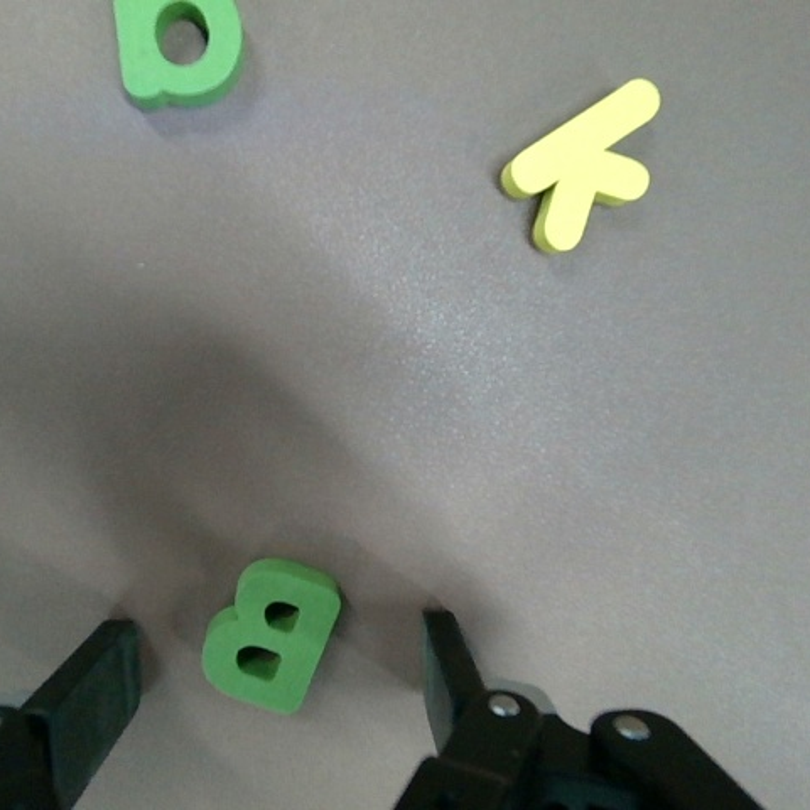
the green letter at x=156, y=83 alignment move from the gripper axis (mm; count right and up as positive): [-22, +126]
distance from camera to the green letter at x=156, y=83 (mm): 126
